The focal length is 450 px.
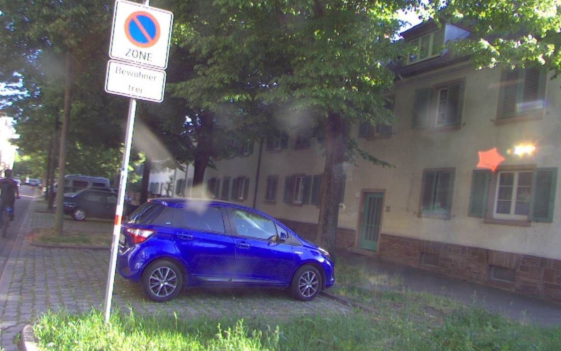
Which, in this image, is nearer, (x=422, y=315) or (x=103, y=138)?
(x=422, y=315)

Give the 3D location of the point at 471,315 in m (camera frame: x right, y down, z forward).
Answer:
(3.22, 2.29, 7.80)

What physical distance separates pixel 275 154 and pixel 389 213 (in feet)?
32.1

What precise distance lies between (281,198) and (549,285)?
1423 centimetres

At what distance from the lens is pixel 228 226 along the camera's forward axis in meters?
6.97

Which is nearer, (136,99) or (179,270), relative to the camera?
(136,99)

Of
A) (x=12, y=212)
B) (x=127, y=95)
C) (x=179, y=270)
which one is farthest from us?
(x=12, y=212)

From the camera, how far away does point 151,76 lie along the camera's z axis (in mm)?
4743

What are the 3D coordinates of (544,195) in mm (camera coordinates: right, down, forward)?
(6712, 516, 12060)

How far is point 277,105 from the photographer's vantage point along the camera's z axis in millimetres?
8489

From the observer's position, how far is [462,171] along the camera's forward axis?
14.4 meters

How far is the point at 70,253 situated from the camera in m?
10.7

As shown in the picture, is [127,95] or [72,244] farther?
[72,244]

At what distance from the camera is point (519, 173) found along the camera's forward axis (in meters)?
12.9

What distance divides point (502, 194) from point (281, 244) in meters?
8.68

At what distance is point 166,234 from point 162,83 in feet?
7.92

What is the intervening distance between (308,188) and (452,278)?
9.10 meters

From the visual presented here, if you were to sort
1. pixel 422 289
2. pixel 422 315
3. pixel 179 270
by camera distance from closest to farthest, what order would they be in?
pixel 179 270
pixel 422 315
pixel 422 289

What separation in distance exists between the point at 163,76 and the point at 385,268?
11.8 metres

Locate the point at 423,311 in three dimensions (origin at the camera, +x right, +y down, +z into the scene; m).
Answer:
(2.50, 2.31, 8.05)

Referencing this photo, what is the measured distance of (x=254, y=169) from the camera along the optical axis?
90.3ft

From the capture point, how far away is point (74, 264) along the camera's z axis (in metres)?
9.20

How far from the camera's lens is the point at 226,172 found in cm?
3150
